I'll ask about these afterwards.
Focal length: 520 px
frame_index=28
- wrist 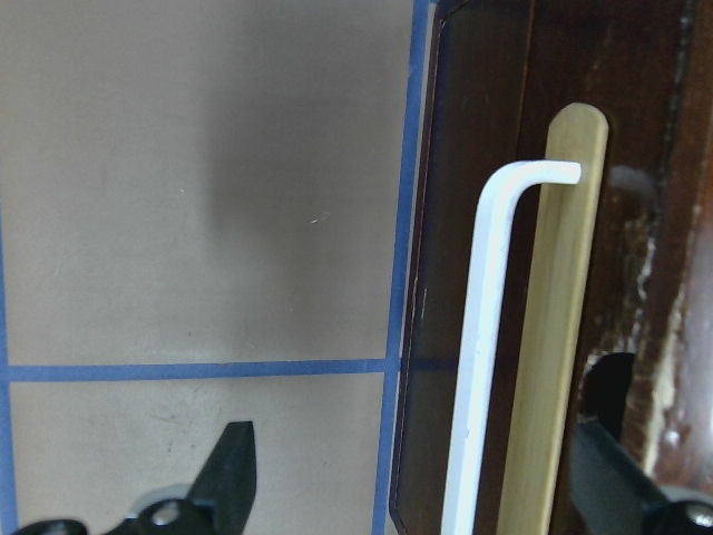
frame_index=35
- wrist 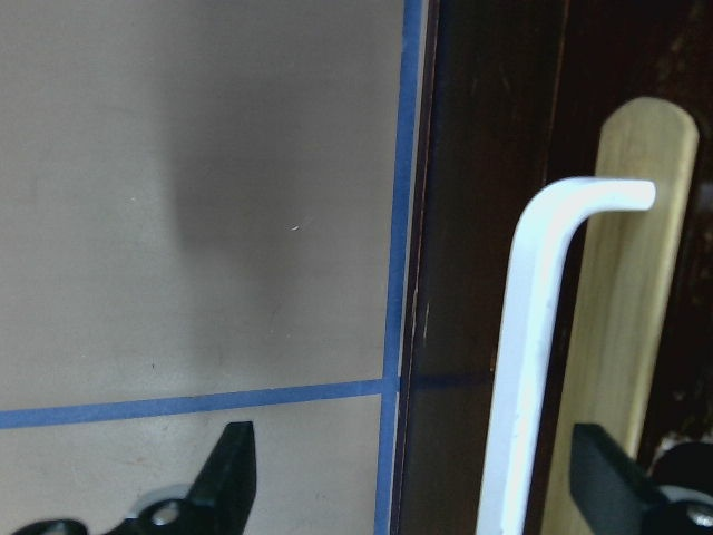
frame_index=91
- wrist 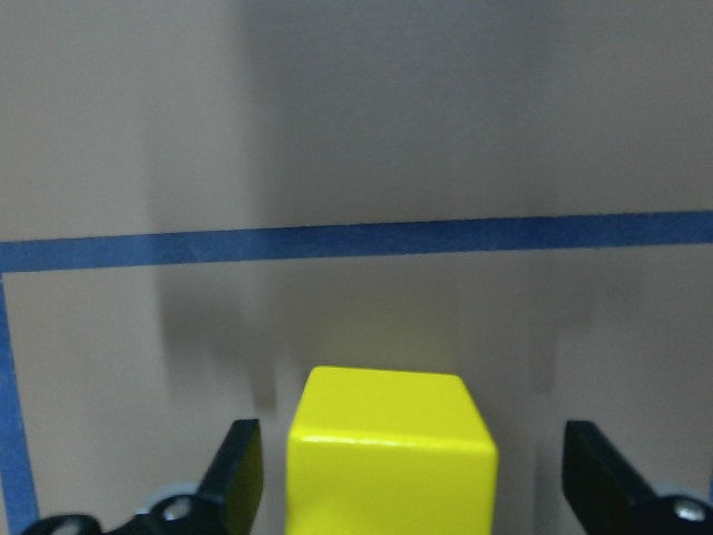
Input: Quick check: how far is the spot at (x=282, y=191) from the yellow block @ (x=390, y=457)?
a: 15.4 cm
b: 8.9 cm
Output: b: 8.9 cm
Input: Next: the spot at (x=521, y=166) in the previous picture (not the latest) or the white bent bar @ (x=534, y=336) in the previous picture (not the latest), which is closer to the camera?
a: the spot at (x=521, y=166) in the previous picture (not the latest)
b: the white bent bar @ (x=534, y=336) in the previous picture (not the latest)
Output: b: the white bent bar @ (x=534, y=336) in the previous picture (not the latest)
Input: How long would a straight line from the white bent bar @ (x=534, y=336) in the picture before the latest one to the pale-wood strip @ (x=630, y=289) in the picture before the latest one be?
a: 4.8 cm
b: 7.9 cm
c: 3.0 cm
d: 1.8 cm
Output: c: 3.0 cm
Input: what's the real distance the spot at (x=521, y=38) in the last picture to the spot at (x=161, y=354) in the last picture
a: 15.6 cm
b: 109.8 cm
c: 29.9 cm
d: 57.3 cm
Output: a: 15.6 cm
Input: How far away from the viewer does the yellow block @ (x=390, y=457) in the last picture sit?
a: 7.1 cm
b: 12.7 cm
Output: b: 12.7 cm
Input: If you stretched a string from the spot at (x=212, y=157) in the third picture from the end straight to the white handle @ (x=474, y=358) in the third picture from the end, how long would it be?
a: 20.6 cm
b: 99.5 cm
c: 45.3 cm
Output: a: 20.6 cm
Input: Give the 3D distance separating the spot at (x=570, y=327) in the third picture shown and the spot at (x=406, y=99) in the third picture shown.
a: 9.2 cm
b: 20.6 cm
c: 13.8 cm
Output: a: 9.2 cm
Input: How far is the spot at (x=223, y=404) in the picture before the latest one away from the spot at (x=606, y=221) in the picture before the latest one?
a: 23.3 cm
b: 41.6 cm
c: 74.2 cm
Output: a: 23.3 cm
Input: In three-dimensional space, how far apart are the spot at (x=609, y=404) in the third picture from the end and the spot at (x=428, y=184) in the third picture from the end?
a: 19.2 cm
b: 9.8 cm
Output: a: 19.2 cm
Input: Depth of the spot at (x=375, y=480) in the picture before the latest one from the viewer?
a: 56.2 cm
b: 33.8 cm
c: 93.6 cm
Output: b: 33.8 cm
